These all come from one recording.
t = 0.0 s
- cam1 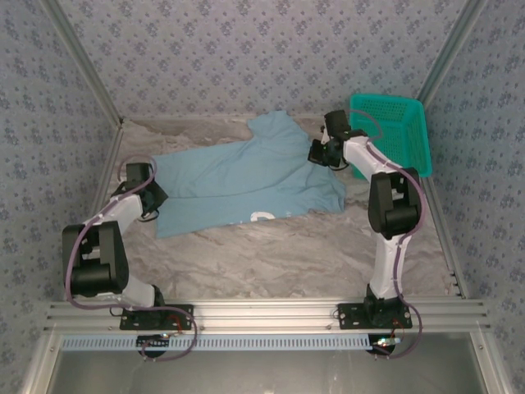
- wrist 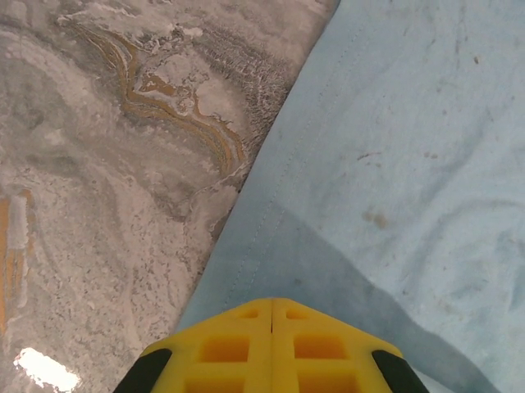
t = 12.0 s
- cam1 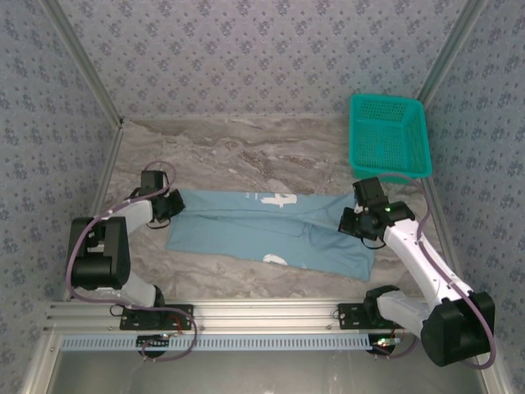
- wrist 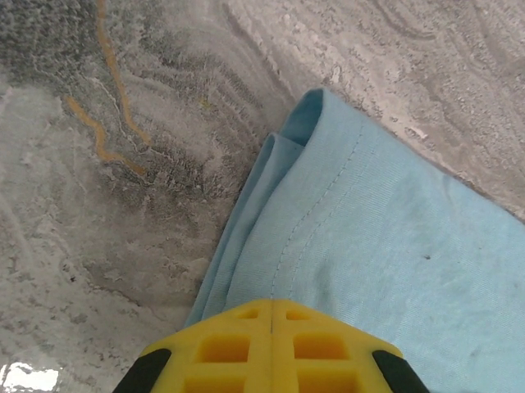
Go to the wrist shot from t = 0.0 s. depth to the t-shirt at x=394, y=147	15.3 cm
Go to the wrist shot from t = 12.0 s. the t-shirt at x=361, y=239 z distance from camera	10.8 cm
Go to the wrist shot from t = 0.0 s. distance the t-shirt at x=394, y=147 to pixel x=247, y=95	7.3 cm
